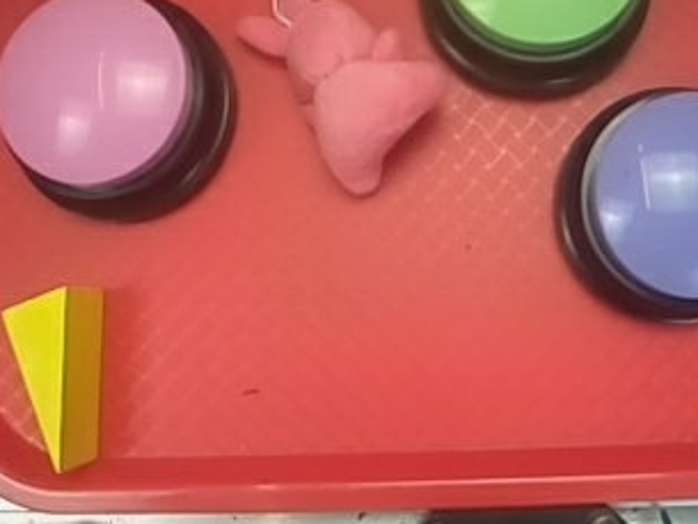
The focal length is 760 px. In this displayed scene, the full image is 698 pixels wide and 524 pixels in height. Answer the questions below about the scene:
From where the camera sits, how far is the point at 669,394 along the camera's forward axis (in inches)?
10.74

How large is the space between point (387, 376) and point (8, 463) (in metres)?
0.145

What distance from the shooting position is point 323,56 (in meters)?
0.277

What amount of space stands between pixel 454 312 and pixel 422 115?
7.4 cm

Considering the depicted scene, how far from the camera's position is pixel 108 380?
29.8 cm

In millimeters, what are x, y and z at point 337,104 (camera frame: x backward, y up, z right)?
(-265, 54, -4)

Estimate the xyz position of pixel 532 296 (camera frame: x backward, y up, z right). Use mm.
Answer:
(-282, -13, 69)

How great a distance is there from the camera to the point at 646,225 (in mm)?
248

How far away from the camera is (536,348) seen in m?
0.280

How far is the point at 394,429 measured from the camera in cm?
28.3

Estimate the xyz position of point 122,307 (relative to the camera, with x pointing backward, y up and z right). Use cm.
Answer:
(-30.0, -1.7, -8.7)

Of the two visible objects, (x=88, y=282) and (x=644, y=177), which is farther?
(x=88, y=282)

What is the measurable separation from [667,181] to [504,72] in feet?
0.242

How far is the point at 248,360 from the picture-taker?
0.292 metres

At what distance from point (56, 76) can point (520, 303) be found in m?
0.185

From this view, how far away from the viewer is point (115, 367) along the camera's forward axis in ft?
0.977

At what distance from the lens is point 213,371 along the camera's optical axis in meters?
0.293

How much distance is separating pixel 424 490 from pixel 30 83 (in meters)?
0.200

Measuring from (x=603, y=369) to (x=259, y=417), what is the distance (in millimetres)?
132
